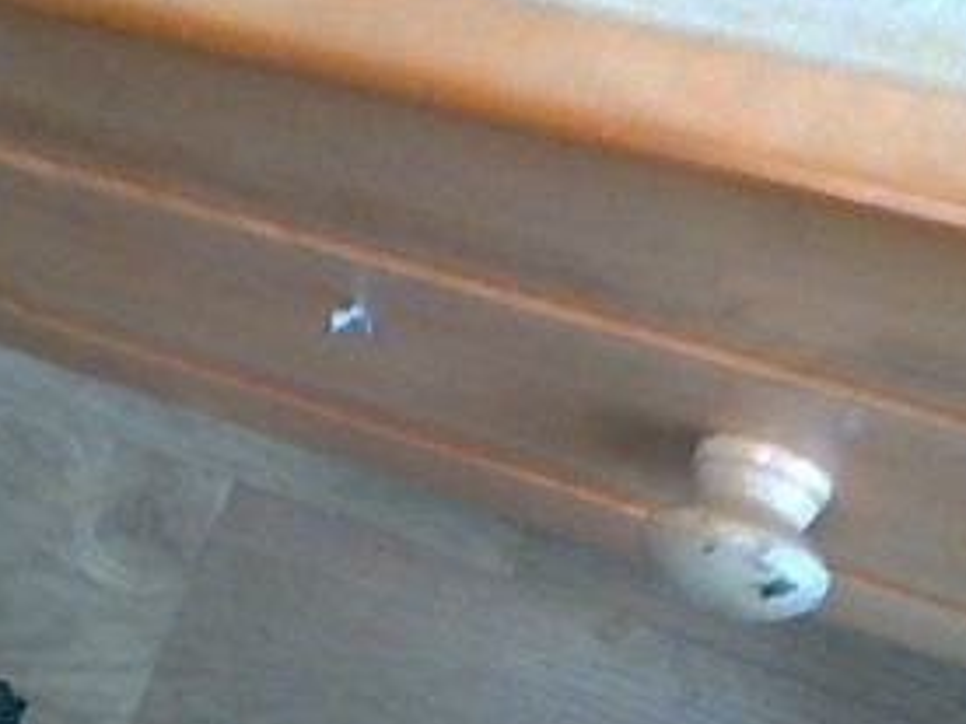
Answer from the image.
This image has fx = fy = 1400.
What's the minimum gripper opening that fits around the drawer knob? 0.8 inches
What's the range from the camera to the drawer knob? 6.8 inches
